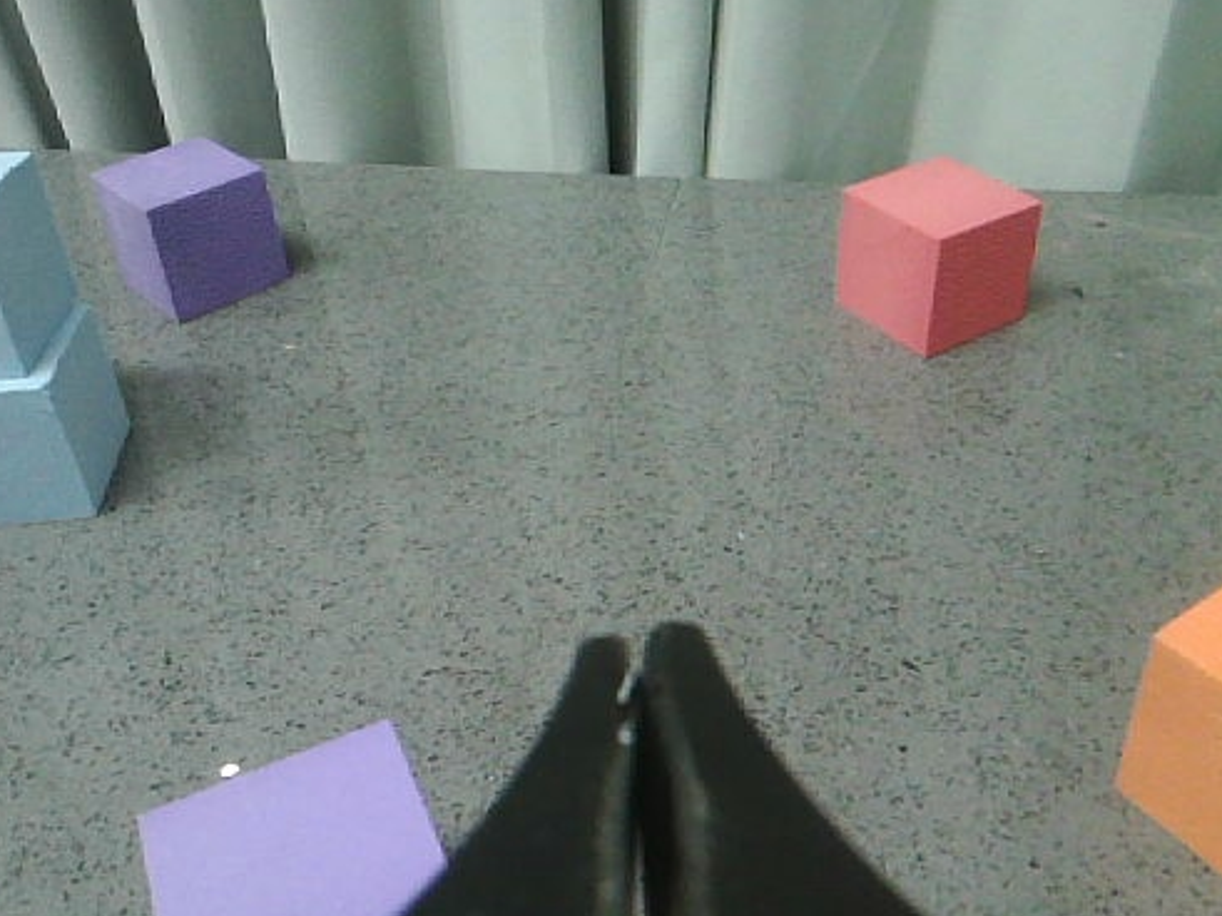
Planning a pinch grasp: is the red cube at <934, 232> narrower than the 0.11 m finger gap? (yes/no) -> yes
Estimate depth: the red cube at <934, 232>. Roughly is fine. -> 0.51 m
